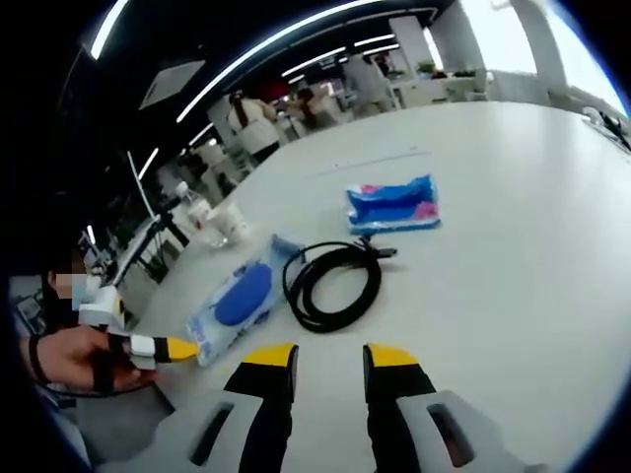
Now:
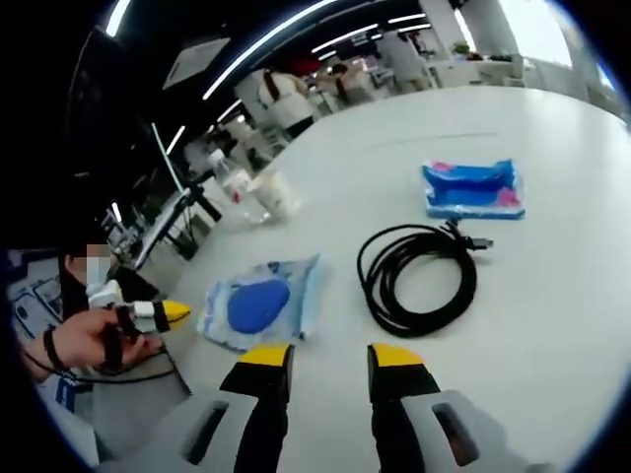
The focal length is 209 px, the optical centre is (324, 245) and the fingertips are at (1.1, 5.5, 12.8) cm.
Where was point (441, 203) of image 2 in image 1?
[362, 221]
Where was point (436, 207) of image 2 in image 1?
[356, 225]
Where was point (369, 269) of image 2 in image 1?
[293, 281]
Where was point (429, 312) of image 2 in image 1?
[337, 312]
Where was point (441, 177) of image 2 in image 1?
[362, 199]
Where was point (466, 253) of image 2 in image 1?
[376, 262]
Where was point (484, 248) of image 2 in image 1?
[389, 257]
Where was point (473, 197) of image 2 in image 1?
[392, 213]
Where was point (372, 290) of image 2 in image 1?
[297, 297]
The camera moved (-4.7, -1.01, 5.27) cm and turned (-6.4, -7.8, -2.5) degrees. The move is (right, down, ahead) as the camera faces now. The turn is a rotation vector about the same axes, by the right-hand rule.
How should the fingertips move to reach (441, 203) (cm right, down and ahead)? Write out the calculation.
Match in image 1: (362, 221)
Lens distortion: too large to triangulate
Depth by eye ≈ 21.3 cm
Right of the camera ≈ 13.6 cm
Down from the camera ≈ -5.0 cm
From the fingertips = (right, down, depth) − fingertips = (13.6, -5.0, 21.3) − (1.1, 5.5, 12.8) = (12.5, -10.5, 8.5) cm
If I closed now, would that point be between the fingertips? no
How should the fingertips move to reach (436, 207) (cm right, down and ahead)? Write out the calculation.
Match in image 1: (356, 225)
Lens distortion: too large to triangulate
Depth by eye ≈ 21.3 cm
Right of the camera ≈ 12.8 cm
Down from the camera ≈ -4.4 cm
From the fingertips = (right, down, depth) − fingertips = (12.8, -4.4, 21.3) − (1.1, 5.5, 12.8) = (11.7, -9.9, 8.5) cm
If I closed now, would that point be between the fingertips? no
